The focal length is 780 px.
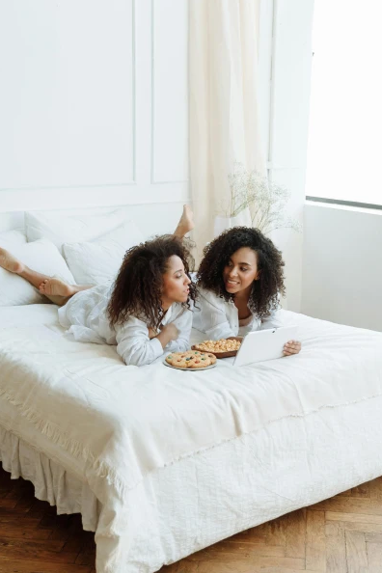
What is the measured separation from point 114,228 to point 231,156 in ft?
2.93

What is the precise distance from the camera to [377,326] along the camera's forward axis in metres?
4.58

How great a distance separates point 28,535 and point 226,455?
725mm

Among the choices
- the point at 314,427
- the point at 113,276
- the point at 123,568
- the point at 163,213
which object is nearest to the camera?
the point at 123,568

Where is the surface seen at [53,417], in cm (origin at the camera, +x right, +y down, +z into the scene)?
(-43, 41, 242)

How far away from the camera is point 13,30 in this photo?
3785 mm

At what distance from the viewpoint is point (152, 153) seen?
4383 millimetres

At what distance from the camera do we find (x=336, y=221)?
4.76 metres

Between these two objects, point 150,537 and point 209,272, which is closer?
point 150,537

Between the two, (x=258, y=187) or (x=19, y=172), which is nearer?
(x=19, y=172)

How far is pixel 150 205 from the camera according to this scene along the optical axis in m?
4.42

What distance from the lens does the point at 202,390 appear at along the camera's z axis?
2467 millimetres

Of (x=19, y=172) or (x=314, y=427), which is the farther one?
(x=19, y=172)

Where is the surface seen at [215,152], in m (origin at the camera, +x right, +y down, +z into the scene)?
(0.14, -0.78, 4.56)

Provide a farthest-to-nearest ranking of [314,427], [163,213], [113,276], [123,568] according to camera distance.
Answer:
[163,213] > [113,276] > [314,427] > [123,568]

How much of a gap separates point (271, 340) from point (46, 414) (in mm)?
839

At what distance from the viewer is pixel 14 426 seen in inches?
104

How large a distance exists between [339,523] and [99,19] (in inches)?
110

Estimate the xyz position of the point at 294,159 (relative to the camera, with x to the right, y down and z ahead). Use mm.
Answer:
(656, -802, 4934)

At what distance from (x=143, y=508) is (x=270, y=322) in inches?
46.3

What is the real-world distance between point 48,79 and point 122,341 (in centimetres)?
174

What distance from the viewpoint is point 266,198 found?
4633 mm

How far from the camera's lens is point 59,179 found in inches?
159
